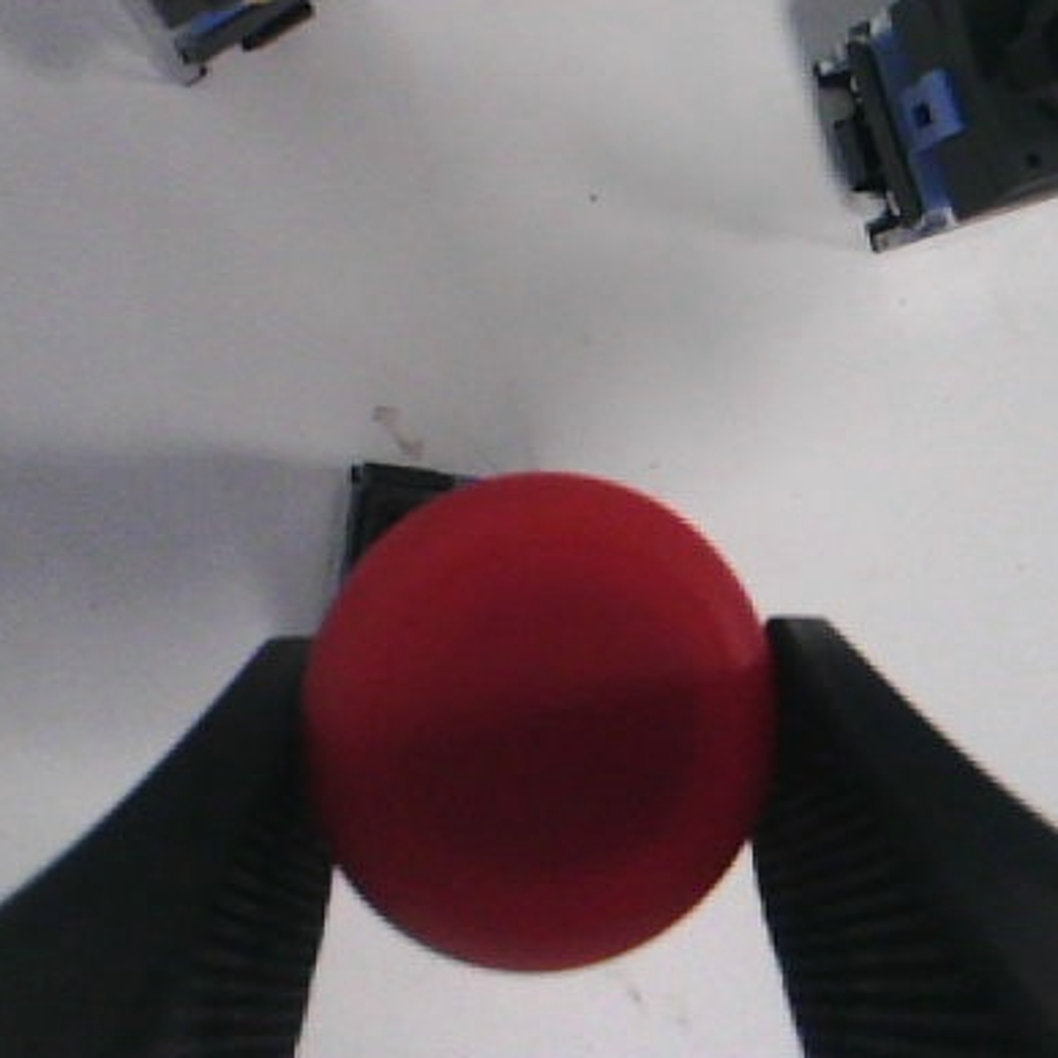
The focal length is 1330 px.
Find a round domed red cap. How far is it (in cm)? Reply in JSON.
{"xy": [538, 683], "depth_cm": 9.9}
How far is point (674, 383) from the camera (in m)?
0.195
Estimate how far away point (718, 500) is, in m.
0.195
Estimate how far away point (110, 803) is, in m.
0.179
